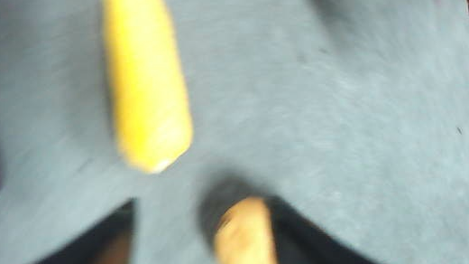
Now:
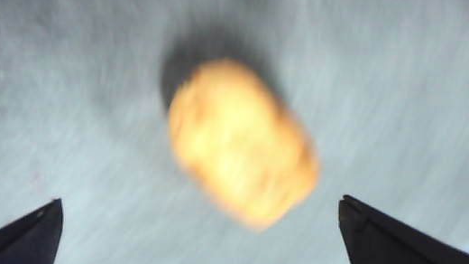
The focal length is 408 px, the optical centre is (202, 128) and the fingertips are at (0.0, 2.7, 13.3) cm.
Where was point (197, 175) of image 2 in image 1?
out of view
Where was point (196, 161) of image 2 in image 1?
out of view
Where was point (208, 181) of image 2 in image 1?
out of view
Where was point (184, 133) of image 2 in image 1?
[234, 259]
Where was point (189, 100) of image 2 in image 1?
[230, 235]
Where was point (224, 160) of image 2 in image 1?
out of view
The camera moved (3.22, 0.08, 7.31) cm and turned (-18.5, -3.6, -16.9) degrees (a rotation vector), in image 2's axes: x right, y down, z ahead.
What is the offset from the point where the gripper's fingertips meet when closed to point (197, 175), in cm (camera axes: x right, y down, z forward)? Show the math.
Match in image 1: out of view, so can't triangulate
Estimated depth ≈ 19.7 cm
Right of the camera = (x - centre x) * depth / focal length = (197 - 202) * 19.7 / 408 = -0.2 cm
Down from the camera = (y - centre y) * depth / focal length = (175 - 128) * 19.7 / 408 = 2.3 cm
Offset = (right, down, depth) - fingertips = (-0.2, 2.3, 19.7) - (0.0, 2.7, 13.3) = (-0.2, -0.4, 6.4) cm
Is that point where the fingertips would close? no
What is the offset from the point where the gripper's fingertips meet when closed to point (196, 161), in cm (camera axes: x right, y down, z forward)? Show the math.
Match in image 1: out of view, so can't triangulate
Estimated depth ≈ 19.1 cm
Right of the camera = (x - centre x) * depth / focal length = (196 - 202) * 19.1 / 408 = -0.3 cm
Down from the camera = (y - centre y) * depth / focal length = (161 - 128) * 19.1 / 408 = 1.5 cm
Offset = (right, down, depth) - fingertips = (-0.3, 1.5, 19.1) - (0.0, 2.7, 13.3) = (-0.3, -1.2, 5.8) cm
Is that point where the fingertips would close? no
